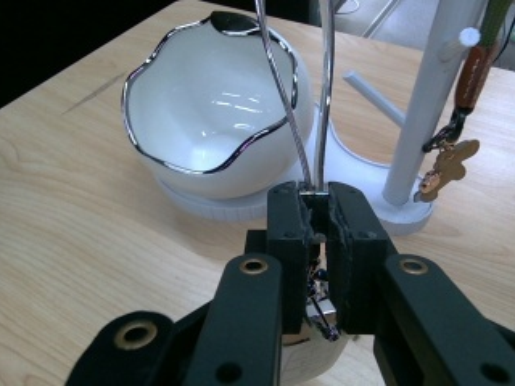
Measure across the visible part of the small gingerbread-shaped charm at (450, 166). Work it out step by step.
Physical span ≈ 5.1 cm
Edges: (427, 201), (468, 140)
Span in the image = sqrt((468 - 427)^2 + (201 - 140)^2) = 73 px
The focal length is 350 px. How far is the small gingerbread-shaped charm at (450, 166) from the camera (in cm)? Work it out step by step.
Depth = focal length * physical span / span in the image = 350 * 5.1 / 73 = 24.5 cm
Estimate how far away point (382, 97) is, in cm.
21.1
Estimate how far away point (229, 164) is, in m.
0.21
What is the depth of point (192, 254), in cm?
25.8
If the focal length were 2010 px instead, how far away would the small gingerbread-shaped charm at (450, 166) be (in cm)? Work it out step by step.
Depth = focal length * physical span / span in the image = 2010 * 5.1 / 73 = 140.4 cm
